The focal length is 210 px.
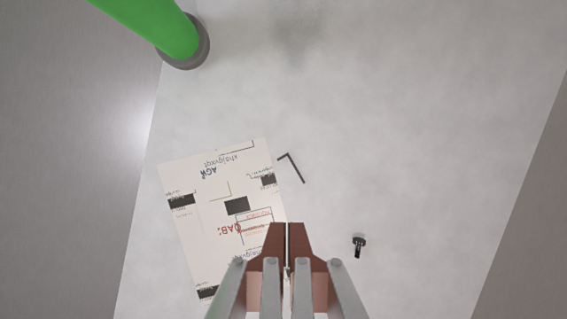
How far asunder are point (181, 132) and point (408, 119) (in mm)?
418

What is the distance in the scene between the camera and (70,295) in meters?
1.150

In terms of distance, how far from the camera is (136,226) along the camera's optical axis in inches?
16.30

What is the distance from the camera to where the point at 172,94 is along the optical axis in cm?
38.8

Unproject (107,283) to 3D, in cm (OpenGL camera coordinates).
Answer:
(-93.5, -66.2, -114.3)

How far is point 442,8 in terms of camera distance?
14.67 inches

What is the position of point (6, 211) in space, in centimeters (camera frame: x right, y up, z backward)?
(-141.7, -26.5, -110.0)

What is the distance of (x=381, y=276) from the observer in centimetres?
42.5

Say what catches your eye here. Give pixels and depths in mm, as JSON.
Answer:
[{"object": "hex key", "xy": [294, 166], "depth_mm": 397}, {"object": "bolt", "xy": [359, 243], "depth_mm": 394}]

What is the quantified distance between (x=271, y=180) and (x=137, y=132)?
0.969m

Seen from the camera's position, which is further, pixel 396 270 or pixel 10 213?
pixel 10 213

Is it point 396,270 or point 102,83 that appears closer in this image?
point 396,270

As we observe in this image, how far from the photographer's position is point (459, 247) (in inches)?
16.49

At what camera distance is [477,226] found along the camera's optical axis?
414 mm

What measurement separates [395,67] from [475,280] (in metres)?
0.444

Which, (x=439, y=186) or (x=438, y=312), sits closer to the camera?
(x=439, y=186)

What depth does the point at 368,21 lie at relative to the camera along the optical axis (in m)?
0.375

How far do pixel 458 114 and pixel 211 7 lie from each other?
48.0cm
